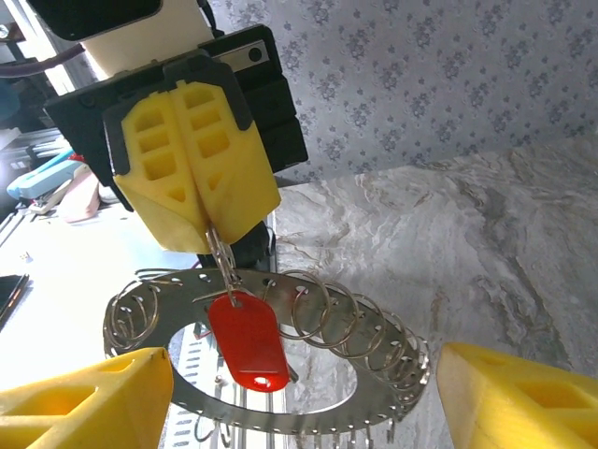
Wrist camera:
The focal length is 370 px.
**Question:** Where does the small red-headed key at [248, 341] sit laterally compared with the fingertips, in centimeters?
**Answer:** Left by 1.9 centimeters.

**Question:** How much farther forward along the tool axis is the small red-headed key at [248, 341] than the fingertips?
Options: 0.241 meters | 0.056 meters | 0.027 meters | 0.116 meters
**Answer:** 0.027 meters

